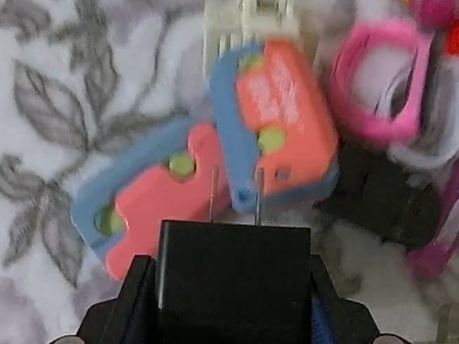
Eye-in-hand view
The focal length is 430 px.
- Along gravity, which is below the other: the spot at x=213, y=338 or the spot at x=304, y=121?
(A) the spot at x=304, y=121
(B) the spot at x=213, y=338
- A
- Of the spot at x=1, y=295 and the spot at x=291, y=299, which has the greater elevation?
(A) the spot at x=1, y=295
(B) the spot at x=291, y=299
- B
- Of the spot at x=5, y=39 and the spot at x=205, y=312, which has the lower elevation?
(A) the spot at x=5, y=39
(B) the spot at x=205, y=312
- A
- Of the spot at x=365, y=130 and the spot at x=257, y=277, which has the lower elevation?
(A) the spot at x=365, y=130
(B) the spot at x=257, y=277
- A
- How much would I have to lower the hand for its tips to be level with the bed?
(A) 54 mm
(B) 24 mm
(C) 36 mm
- A
